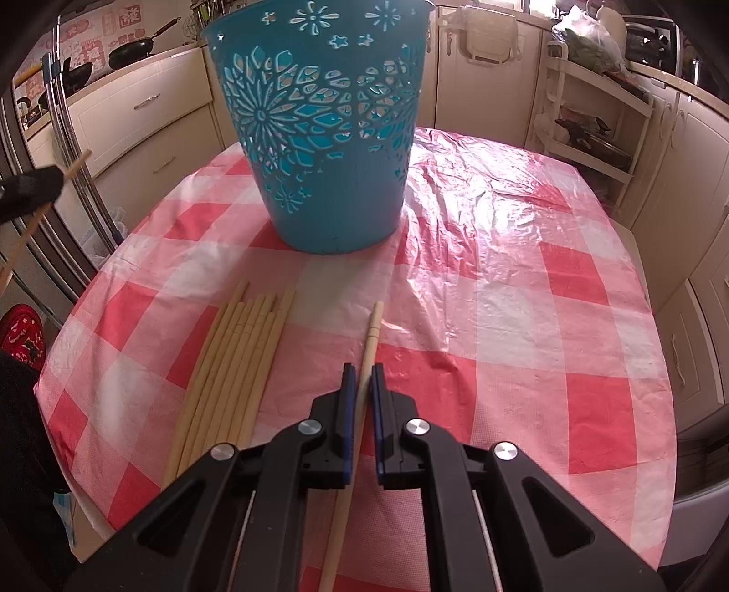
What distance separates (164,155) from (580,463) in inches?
58.54

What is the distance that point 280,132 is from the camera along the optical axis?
0.366 ft

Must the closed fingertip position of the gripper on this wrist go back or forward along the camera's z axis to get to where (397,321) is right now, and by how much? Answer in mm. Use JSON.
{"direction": "forward", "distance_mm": 20}

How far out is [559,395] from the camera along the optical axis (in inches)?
4.50

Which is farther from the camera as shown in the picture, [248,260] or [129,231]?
[129,231]

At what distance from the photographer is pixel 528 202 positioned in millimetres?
220

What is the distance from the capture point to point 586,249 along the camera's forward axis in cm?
18.0

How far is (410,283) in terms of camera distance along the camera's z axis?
0.540 feet

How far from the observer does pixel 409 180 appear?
0.789 ft

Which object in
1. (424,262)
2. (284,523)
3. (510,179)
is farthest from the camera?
(510,179)

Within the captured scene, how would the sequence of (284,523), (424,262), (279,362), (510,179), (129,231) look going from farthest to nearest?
(129,231) > (510,179) > (424,262) > (279,362) > (284,523)

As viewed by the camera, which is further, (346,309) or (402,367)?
(346,309)

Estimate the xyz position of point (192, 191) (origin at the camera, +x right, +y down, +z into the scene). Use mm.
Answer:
(-199, -131, 260)

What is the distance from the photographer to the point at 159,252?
200 mm

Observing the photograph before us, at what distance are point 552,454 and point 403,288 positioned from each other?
124mm

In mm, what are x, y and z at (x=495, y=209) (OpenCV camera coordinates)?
(112, -82, 212)

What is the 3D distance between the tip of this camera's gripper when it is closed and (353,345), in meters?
0.021

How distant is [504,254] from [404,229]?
75 millimetres

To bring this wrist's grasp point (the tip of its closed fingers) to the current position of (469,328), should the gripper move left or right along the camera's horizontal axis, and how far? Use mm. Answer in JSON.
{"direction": "right", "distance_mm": 55}

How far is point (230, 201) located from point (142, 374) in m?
0.182

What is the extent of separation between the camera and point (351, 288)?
0.165 meters

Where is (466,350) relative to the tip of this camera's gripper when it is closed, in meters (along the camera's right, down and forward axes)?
(0.051, -0.013, 0.007)

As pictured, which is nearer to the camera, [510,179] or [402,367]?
[402,367]

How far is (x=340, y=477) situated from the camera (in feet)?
0.212

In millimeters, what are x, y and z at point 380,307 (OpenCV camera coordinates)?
(9, 1, 155)

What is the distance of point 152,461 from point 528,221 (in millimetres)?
312

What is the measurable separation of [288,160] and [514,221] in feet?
0.591
